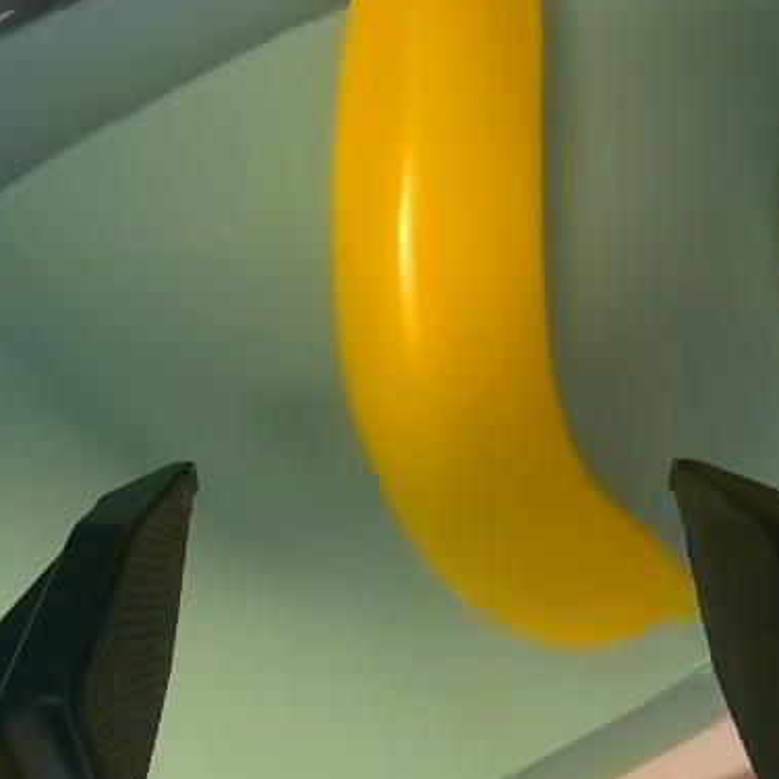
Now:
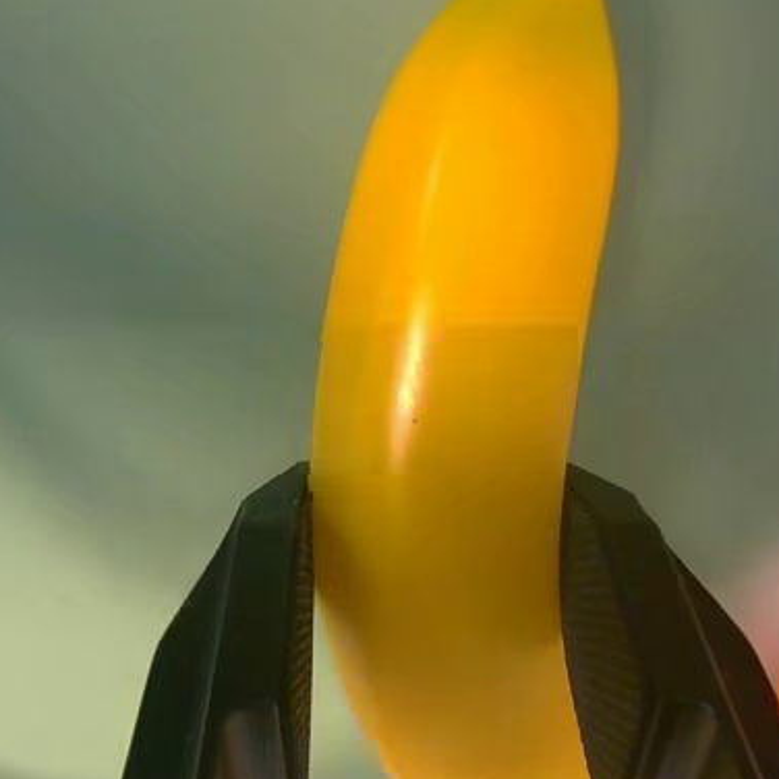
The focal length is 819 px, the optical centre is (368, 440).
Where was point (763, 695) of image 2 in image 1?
on the gripper
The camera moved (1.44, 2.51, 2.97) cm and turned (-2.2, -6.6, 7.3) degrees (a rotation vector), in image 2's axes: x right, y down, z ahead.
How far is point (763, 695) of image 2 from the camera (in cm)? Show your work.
In image 1: it moves with the camera, so can't triangulate
Depth ≈ 8.1 cm
